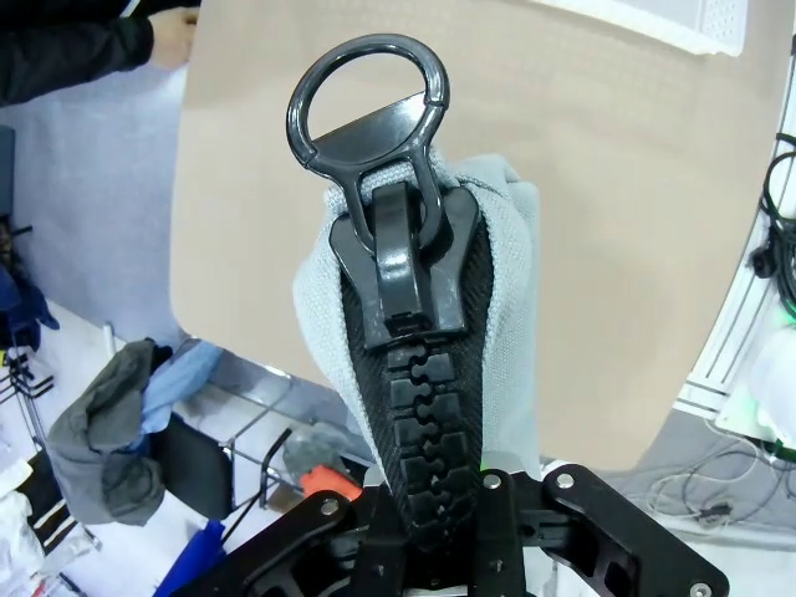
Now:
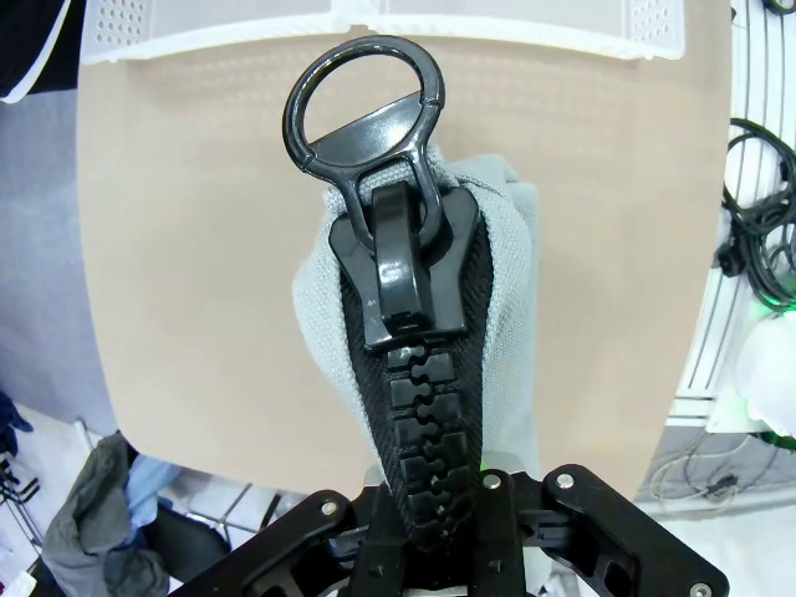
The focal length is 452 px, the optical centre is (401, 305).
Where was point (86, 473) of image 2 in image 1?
[108, 371]
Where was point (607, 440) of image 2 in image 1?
[626, 393]
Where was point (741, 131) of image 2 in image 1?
[791, 148]
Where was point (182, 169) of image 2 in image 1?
[294, 71]
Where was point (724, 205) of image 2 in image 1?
[764, 210]
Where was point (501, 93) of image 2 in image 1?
[586, 59]
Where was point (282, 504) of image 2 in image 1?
[293, 437]
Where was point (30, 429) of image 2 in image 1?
[56, 327]
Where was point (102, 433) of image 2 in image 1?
[129, 339]
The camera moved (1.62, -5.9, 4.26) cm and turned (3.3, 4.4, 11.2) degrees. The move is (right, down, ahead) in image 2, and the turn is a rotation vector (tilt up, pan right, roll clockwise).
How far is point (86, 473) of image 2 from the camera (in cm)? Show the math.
In image 1: (108, 371)
Lens distortion: too large to triangulate
Depth ≈ 122.2 cm
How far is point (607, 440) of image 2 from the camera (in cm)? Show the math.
In image 1: (626, 393)
Lens distortion: too large to triangulate
Depth ≈ 39.0 cm
